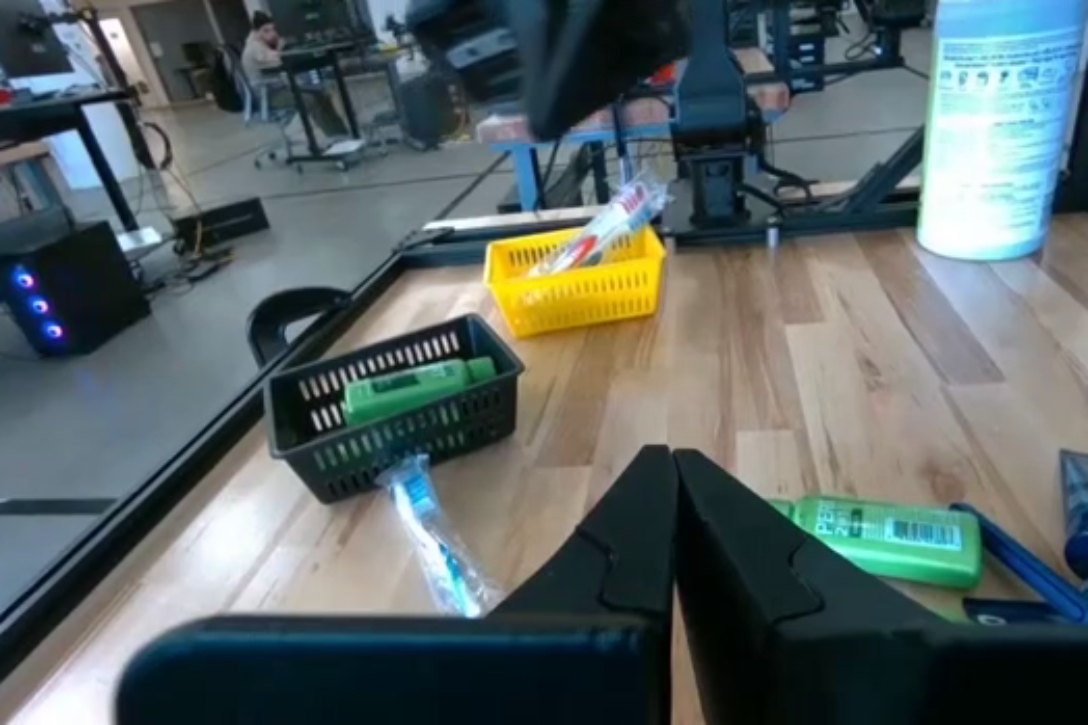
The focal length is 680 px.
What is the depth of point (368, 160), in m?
5.271
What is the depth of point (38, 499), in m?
2.032
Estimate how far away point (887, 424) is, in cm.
41.3
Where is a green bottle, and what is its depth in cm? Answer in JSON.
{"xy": [389, 395], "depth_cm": 43.5}
